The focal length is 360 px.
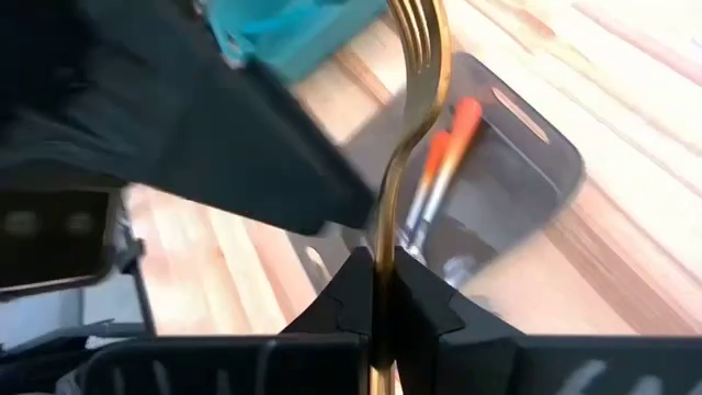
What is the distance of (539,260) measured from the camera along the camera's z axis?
278 mm

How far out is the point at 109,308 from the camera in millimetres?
525

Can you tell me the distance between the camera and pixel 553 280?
270 millimetres

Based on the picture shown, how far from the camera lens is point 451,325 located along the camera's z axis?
62mm

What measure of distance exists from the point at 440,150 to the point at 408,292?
0.264 m

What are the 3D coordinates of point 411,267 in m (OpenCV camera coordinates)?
(0.016, 0.017, 0.090)

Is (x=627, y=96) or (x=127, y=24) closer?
(x=127, y=24)

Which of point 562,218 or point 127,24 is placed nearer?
point 127,24

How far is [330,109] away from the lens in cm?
40.9

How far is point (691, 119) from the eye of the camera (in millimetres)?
252

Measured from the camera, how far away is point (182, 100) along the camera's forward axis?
2.87 inches

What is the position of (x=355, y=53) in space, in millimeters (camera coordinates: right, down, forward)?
(9, -167, 409)

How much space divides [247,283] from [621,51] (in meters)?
0.419

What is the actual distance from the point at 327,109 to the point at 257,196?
13.84 inches

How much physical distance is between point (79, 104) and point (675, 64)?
1.192ft

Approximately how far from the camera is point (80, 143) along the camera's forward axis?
0.075m
